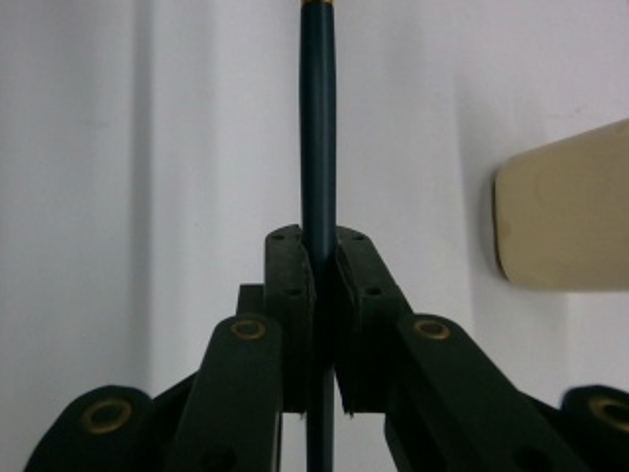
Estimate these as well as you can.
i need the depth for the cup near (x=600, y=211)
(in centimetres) 21.2 centimetres.
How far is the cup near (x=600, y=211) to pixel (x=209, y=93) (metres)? The distance is about 0.189 metres.
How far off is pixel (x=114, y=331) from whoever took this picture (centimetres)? The depth is 15.2 centimetres.
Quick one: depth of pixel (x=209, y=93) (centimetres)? The depth is 18.4 centimetres.
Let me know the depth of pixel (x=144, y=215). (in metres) Approximately 0.163 metres.
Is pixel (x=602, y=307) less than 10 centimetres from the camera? no
